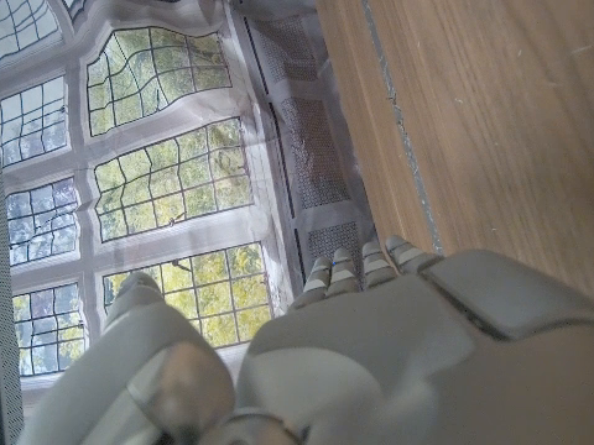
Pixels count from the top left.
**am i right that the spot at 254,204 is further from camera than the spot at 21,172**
nope

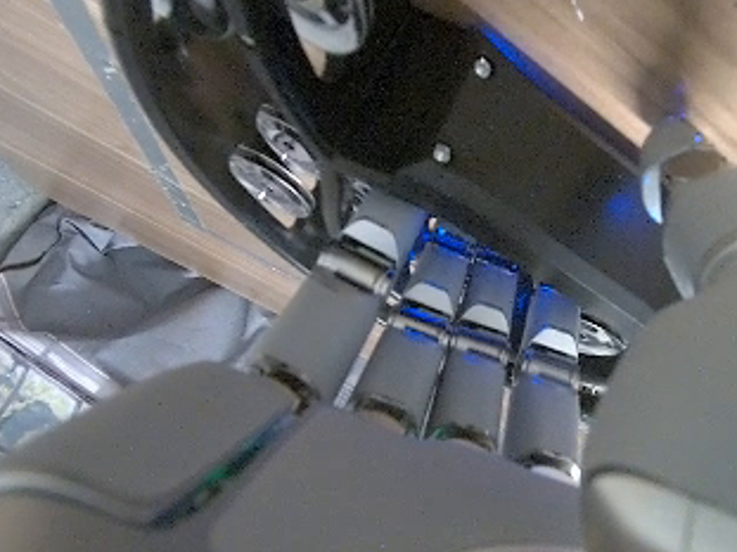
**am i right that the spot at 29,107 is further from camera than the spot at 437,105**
yep

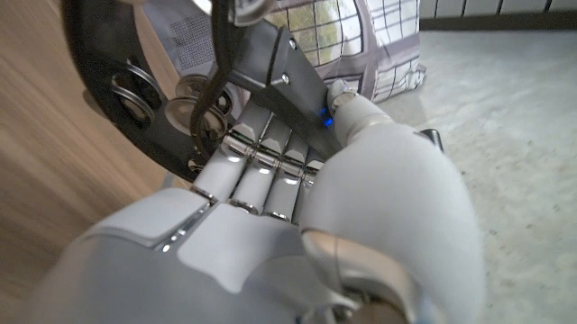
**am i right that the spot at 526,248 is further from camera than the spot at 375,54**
nope

